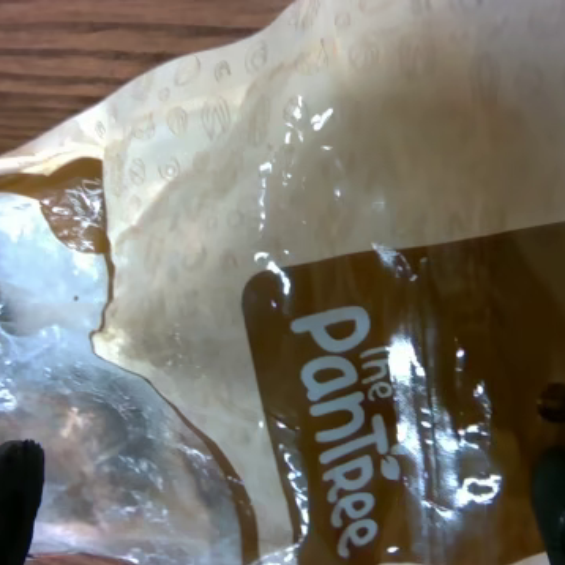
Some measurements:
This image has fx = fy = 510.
(1) Hey, is the hand aimed at the beige PanTree pouch at (x=346, y=258) to within about 2 centimeters? (yes/no)
Solution: no
(2) How far does the TCP still need to travel forward to reach the level of the beige PanTree pouch at (x=346, y=258)?
Solution: approximately 1.3 centimeters
